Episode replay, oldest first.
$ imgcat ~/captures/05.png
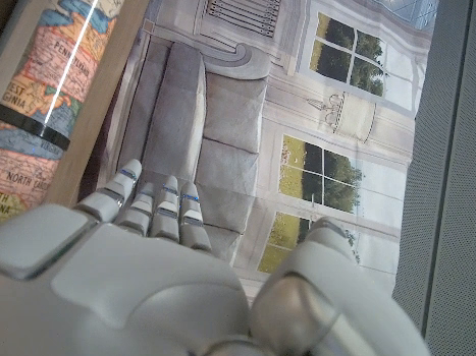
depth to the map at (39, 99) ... 5.5 in
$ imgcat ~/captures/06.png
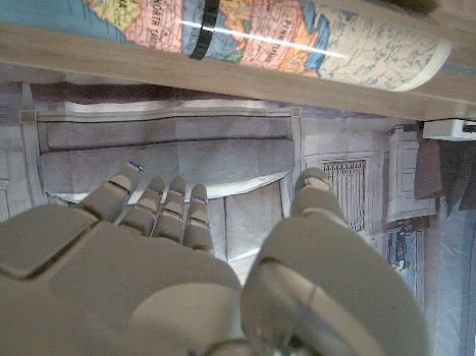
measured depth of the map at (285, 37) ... 6.9 in
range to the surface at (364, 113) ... 27.4 in
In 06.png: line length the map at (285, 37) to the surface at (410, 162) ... 30.1 in
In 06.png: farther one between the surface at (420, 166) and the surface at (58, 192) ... the surface at (420, 166)
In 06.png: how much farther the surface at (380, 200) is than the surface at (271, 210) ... 5.0 in
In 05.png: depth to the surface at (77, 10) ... 6.1 in
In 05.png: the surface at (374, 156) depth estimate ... 30.0 in
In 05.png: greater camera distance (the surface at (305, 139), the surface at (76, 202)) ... the surface at (305, 139)
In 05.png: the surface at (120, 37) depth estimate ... 16.4 in
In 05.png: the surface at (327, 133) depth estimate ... 28.1 in
